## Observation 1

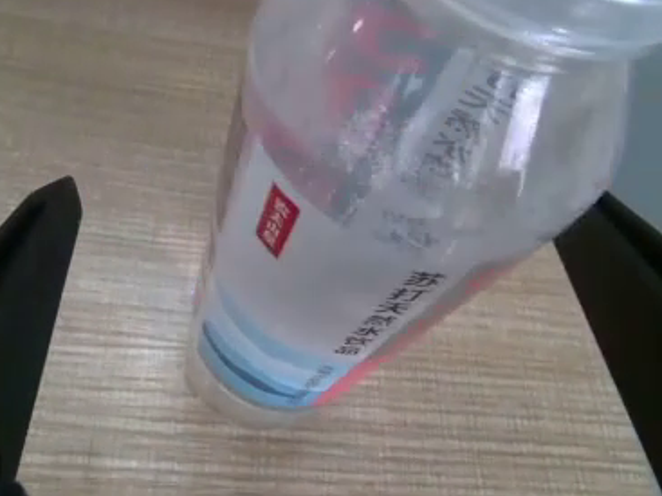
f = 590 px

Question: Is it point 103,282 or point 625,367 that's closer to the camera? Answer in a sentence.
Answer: Of point 103,282 and point 625,367, the shallower in depth is point 625,367.

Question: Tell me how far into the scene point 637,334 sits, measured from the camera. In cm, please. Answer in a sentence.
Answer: Measured from the camera, point 637,334 is 9.6 centimetres away.

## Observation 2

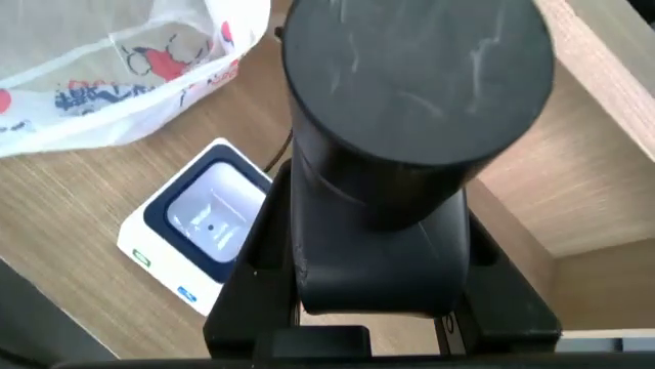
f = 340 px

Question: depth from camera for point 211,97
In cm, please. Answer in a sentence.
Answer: Point 211,97 appears at a camera distance of 36.3 centimetres.

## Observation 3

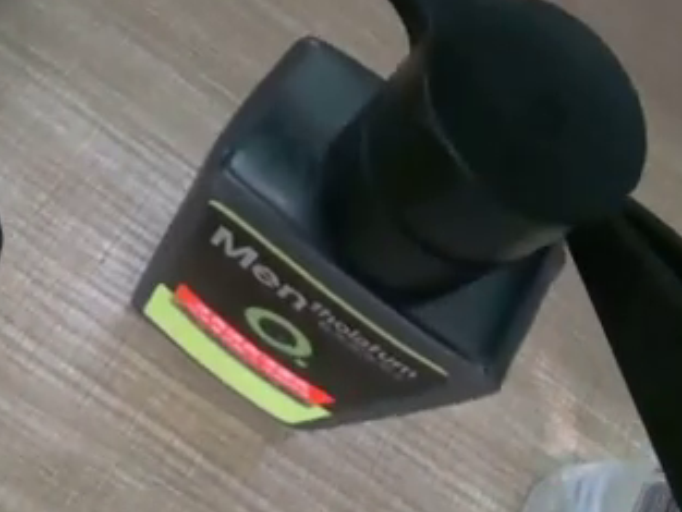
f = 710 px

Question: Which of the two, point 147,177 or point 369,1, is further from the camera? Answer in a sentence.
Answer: Depth comparison of point 147,177 and point 369,1: the farther is point 369,1.

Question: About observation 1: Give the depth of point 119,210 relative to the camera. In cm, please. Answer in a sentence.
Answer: The estimated depth of point 119,210 from the camera is 22.4 centimetres.

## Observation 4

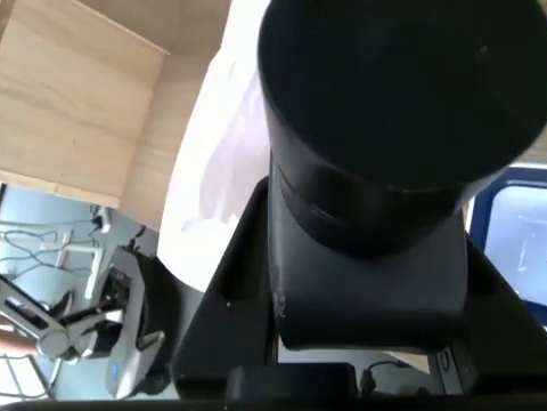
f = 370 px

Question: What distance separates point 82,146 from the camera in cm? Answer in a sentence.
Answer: In this image, the depth of point 82,146 is roughly 70.7 centimetres.

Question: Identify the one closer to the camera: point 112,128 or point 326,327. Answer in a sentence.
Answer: Between point 112,128 and point 326,327, the one more in the foreground is point 326,327.

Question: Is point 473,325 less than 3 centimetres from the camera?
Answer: no

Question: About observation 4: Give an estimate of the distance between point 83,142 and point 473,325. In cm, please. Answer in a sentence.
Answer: The distance from point 83,142 to point 473,325 is 75.5 centimetres.

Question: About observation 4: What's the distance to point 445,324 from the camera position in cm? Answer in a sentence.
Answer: Relative to the camera, point 445,324 sits at a depth of 6.7 centimetres.

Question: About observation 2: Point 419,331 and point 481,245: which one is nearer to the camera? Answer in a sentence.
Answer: Measured from the camera, the closer of point 419,331 and point 481,245 is point 481,245.

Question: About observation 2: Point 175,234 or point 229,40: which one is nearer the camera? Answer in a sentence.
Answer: Checking point 175,234 against point 229,40, the one with less depth is point 175,234.

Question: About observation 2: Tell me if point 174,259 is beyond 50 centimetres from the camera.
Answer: no

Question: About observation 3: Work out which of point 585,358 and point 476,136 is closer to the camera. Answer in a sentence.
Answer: For point 585,358 versus point 476,136, closer to the camera is point 476,136.

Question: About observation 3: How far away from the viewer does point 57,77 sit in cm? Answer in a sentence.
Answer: Point 57,77 has a depth from the camera of 20.3 centimetres.

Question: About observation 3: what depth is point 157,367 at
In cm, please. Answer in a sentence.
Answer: Measured from the camera, point 157,367 is 19.0 centimetres away.

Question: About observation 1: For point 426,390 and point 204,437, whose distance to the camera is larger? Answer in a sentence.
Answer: Of point 426,390 and point 204,437, the one sitting further away is point 426,390.

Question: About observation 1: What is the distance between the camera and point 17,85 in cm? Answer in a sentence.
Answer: The distance from the camera to point 17,85 is 23.2 centimetres.

